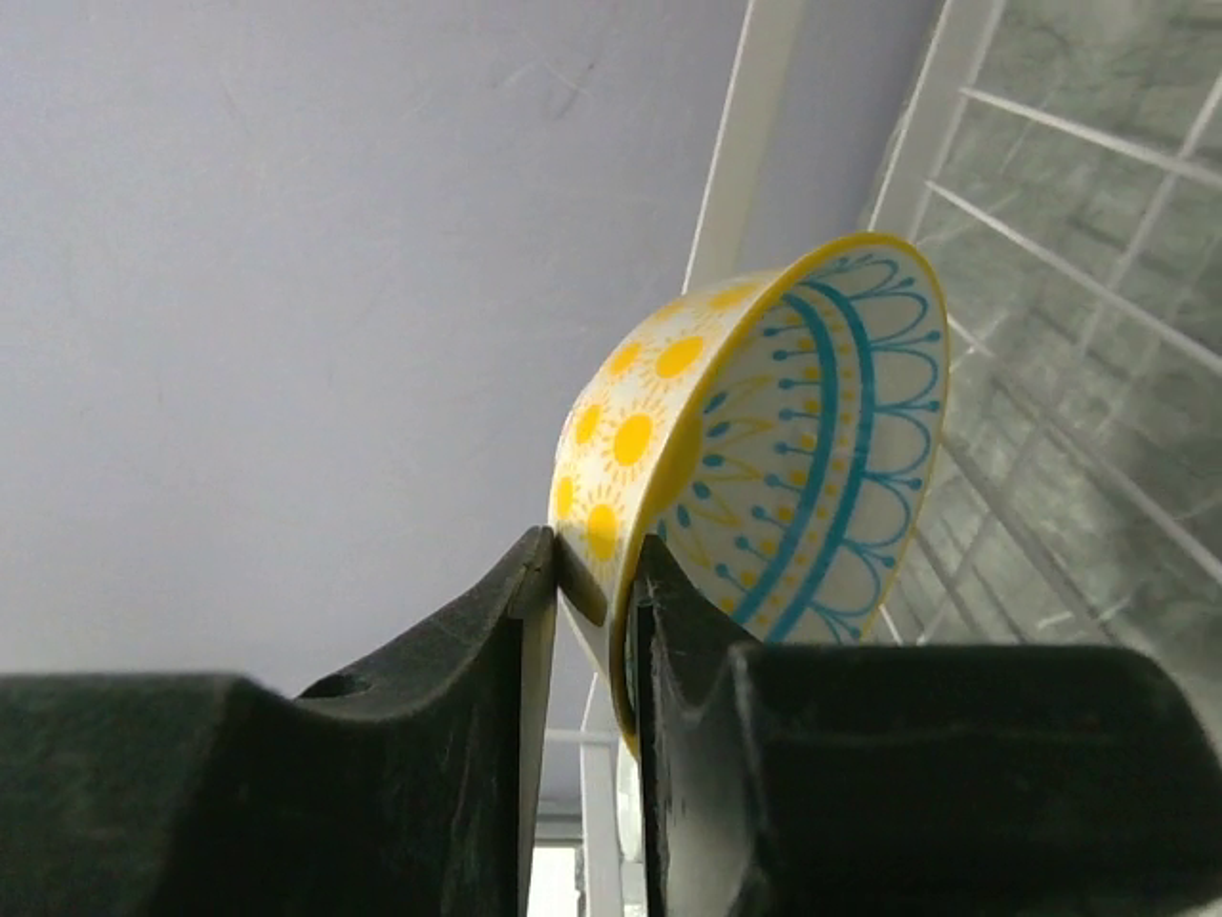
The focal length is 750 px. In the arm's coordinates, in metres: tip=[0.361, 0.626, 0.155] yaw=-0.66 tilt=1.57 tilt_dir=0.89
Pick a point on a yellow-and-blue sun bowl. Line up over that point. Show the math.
Yellow-and-blue sun bowl: at (757, 428)
Going straight down, the gripper lands at: (1202, 605)
Offset right in the image: about -0.017 m
Offset up in the image: about 0.053 m
Image right, in the arm's axes = (cos(yaw), sin(yaw)) = (cos(-0.66), sin(-0.66)) = (0.790, -0.613)
Image up, in the arm's axes = (-sin(yaw), cos(yaw)) = (0.613, 0.790)
Move = offset right * image right + offset up * image up = -0.017 * (0.790, -0.613) + 0.053 * (0.613, 0.790) = (0.019, 0.052) m
New position = tip + move = (0.361, 0.626) + (0.019, 0.052) = (0.380, 0.678) m
Distance to move = sqrt(0.019^2 + 0.052^2) = 0.055 m
Lined up before moving (within 0.02 m)? 0.055 >= 0.02, so no
